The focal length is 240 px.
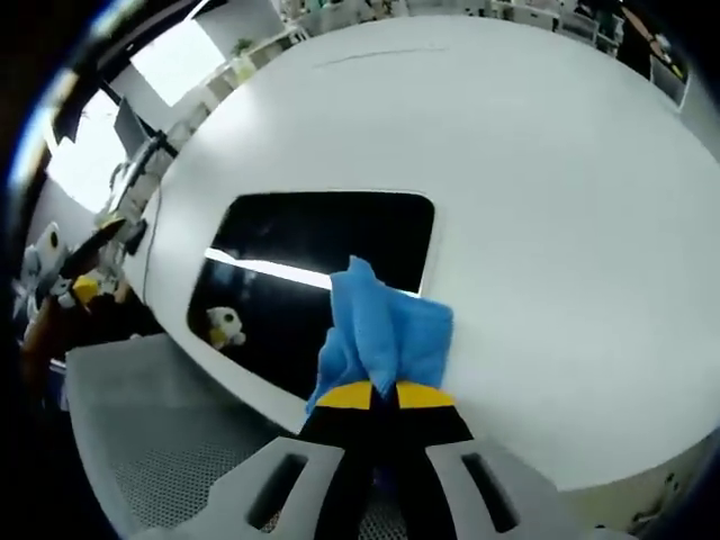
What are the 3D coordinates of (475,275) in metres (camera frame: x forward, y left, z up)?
(0.141, -0.066, 0.000)

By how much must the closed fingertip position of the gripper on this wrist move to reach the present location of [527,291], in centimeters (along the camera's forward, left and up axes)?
(0.1, -8.8, 4.4)

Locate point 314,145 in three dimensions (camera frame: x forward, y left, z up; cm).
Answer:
(23.4, 6.4, 14.6)

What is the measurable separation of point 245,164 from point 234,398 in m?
0.285

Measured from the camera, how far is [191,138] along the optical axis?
489 mm

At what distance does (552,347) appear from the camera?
111mm

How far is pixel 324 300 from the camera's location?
6.23 inches

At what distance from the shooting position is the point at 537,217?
0.141 meters

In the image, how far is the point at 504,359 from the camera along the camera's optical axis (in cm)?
11.9

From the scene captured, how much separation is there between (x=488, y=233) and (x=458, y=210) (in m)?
0.028

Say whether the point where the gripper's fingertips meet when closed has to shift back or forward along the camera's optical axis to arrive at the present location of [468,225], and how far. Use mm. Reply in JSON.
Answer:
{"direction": "forward", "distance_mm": 26}

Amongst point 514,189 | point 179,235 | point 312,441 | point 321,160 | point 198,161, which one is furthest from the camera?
point 198,161

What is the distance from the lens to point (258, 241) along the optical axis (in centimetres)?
19.8

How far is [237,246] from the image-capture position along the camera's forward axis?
8.08 inches

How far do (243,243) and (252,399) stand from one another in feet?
0.466

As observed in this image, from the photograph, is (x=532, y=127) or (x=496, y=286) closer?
(x=496, y=286)

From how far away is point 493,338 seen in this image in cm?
12.5

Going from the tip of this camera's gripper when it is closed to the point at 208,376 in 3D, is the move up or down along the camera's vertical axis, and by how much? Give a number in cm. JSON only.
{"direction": "down", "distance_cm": 4.0}

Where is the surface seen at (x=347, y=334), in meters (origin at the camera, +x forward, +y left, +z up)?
(0.119, 0.012, -0.031)

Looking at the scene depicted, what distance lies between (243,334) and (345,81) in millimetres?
389

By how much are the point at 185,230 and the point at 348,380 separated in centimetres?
32.9

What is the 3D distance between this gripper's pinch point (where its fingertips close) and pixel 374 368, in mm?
28

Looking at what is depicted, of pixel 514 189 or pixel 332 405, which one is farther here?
pixel 514 189

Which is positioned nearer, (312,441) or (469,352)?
(312,441)

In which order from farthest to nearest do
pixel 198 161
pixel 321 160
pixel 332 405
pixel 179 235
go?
pixel 198 161, pixel 179 235, pixel 321 160, pixel 332 405

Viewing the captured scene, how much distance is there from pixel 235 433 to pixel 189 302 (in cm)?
15.0

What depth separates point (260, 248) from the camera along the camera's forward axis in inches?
7.64
